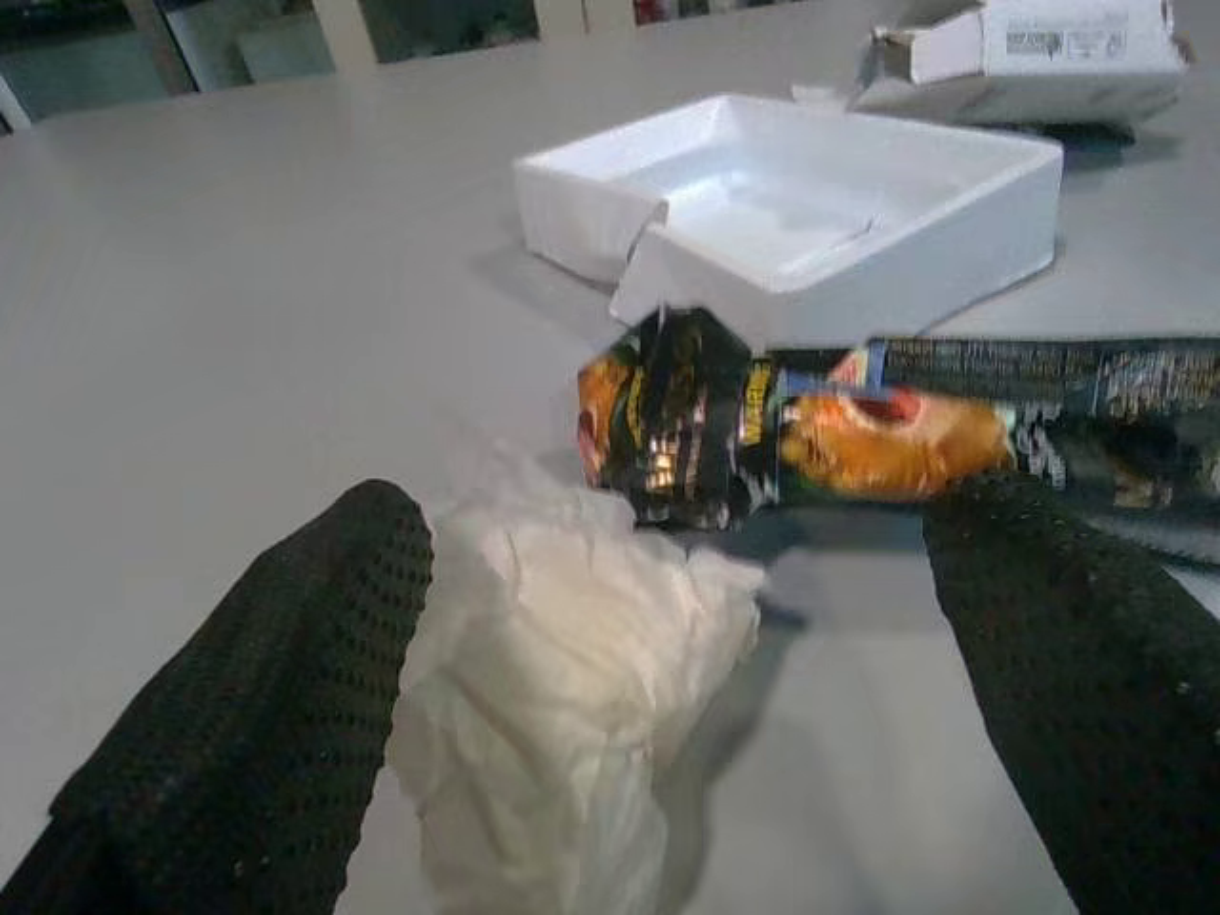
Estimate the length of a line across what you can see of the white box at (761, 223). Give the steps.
Physical span ~ 18.1 cm
Edge pixels: (519, 195), (1052, 257)
Span in the image = sqrt((1052 - 519)**2 + (257 - 195)**2) = 537 px
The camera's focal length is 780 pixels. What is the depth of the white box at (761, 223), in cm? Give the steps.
Distance from the camera = focal length * physical span / span in the image = 780 * 18.1 / 537 = 26.3 cm
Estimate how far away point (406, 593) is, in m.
0.095
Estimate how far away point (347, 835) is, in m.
0.074
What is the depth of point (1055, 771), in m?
0.073
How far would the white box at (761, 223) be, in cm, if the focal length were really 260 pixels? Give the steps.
Distance from the camera = focal length * physical span / span in the image = 260 * 18.1 / 537 = 8.8 cm
